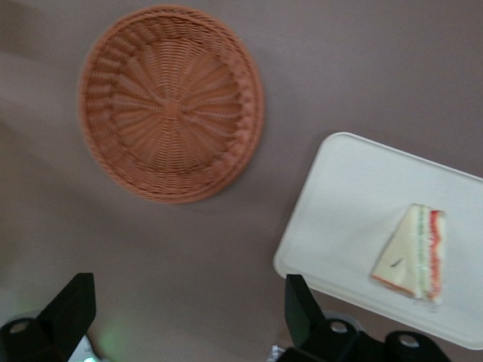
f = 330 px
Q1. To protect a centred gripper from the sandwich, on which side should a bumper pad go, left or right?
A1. right

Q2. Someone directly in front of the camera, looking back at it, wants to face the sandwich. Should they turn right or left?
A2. left

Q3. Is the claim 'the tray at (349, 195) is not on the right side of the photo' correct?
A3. no

